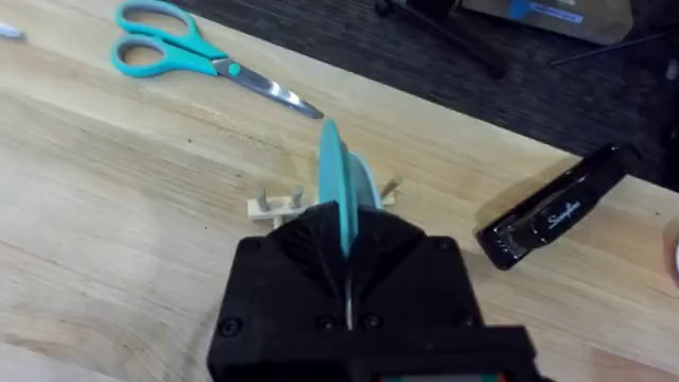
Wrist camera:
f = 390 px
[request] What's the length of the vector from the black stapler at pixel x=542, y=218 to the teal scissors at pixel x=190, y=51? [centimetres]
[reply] Around 33.8 centimeters, point to point.
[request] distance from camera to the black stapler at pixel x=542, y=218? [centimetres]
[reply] I'd say 30.6 centimeters.
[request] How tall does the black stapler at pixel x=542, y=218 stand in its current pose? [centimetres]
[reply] I'd say 6.3 centimeters.
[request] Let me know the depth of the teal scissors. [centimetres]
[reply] I'd say 35.9 centimeters.
